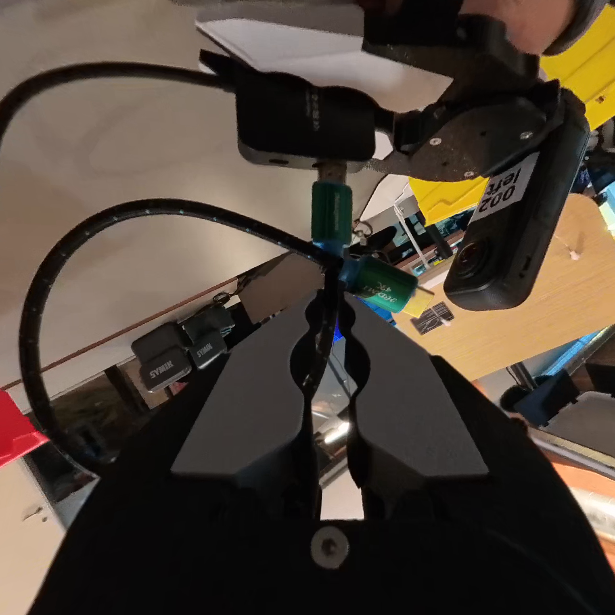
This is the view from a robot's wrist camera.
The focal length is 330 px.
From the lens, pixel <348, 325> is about 12.3cm away.
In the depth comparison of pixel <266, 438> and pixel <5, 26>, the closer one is pixel <266, 438>.
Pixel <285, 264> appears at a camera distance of 64.2cm.
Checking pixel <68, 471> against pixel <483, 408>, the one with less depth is pixel <483, 408>.
